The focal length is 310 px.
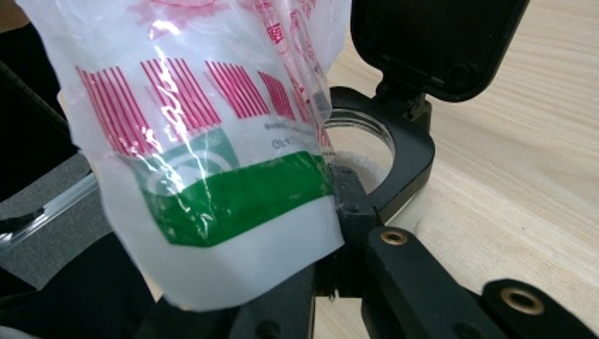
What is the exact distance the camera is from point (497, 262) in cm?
17.2

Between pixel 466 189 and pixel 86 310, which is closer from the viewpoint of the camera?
pixel 466 189

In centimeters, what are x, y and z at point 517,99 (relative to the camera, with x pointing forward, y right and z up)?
(23.2, 16.7, 5.3)

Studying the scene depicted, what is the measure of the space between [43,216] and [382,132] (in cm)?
152.1

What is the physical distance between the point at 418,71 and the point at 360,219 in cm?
9.0

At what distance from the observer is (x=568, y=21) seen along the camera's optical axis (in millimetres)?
267

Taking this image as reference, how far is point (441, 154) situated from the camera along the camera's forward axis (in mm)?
220

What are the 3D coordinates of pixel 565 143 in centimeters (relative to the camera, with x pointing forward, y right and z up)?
(20.3, 17.8, 1.7)

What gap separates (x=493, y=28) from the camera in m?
0.104

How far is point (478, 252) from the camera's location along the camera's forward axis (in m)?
0.178

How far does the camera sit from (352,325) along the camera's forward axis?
17.1 centimetres

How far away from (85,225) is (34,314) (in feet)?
3.406

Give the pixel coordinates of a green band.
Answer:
(233, 191)

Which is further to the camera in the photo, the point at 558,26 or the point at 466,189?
the point at 558,26

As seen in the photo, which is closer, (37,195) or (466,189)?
(466,189)

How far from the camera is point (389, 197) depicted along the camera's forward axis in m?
0.122

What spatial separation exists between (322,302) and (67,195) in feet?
4.756

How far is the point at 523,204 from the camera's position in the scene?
0.187 meters
